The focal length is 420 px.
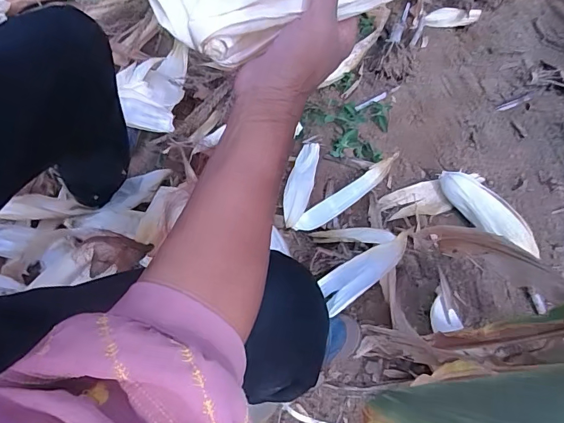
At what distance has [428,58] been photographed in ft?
3.37

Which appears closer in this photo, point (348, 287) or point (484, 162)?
point (348, 287)

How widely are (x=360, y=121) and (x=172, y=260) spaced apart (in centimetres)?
72.9

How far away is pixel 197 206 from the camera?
263 mm

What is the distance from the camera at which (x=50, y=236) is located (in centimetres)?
74.3

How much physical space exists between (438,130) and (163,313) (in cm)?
83.6

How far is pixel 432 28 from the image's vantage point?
110.2cm

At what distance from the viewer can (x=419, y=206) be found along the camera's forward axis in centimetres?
83.7

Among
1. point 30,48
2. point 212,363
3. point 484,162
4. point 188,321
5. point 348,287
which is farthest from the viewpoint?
point 484,162

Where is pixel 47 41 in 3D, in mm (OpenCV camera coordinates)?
(-247, -178, 443)

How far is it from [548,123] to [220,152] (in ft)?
3.15

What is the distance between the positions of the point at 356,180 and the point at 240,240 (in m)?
0.62

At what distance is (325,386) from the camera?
664mm

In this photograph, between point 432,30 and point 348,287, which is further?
point 432,30

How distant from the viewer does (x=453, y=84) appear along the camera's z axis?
99.0 centimetres

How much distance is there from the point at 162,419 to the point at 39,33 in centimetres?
42.1

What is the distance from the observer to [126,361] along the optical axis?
0.637 ft

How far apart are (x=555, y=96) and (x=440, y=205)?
466 mm

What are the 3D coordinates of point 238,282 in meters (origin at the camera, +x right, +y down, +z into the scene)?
(-0.025, 0.042, 0.246)

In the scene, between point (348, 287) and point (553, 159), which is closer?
point (348, 287)

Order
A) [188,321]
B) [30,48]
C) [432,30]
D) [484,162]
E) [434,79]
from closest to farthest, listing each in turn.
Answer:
[188,321] → [30,48] → [484,162] → [434,79] → [432,30]

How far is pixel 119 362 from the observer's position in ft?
0.64

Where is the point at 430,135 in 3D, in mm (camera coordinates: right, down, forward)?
(323, -165, 916)
